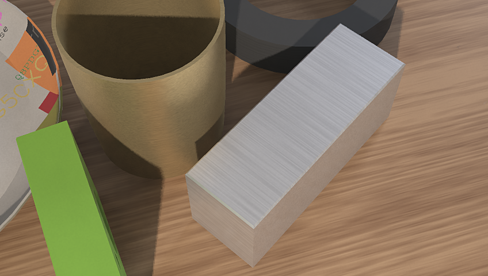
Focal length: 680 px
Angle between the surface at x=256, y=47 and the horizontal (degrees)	90°
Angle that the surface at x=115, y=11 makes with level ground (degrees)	89°
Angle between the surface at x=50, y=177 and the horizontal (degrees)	0°
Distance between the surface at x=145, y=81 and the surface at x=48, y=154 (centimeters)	5 centimeters
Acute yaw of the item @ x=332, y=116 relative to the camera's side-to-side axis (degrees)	49°
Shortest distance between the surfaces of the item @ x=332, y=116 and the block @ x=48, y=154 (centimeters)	4 centimeters
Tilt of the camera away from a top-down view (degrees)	31°
